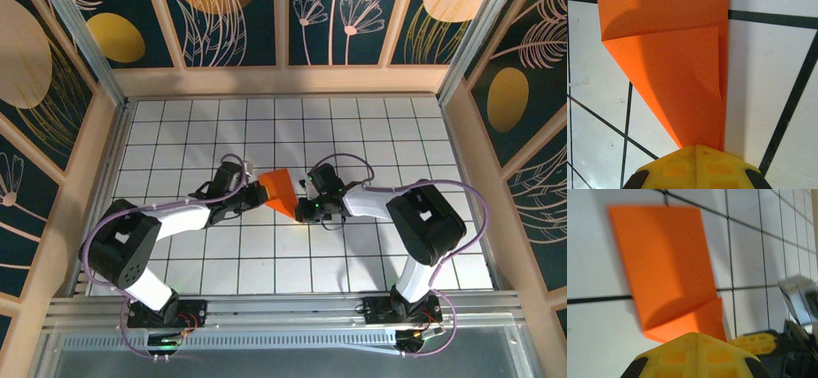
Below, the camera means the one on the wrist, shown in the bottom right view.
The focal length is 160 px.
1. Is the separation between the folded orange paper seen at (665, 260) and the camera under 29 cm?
Yep.
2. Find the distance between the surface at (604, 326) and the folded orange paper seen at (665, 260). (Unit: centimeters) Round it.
Around 7 cm.
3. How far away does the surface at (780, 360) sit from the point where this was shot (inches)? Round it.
6 in from the camera.
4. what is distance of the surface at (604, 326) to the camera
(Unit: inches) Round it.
4 in.
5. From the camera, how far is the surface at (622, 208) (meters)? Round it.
Around 0.12 m.
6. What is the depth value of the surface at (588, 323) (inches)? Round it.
Close to 4 in.
